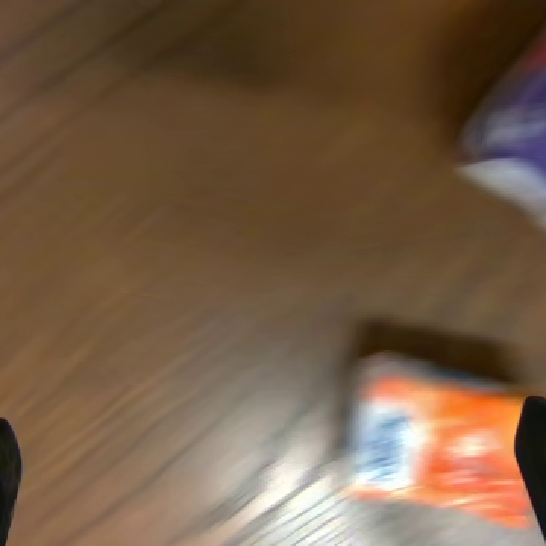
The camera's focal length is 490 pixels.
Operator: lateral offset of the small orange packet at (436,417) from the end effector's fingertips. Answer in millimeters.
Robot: right: 69 mm
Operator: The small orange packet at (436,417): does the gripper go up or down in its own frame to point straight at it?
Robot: down
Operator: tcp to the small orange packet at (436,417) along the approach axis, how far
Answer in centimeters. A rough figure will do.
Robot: ~8 cm
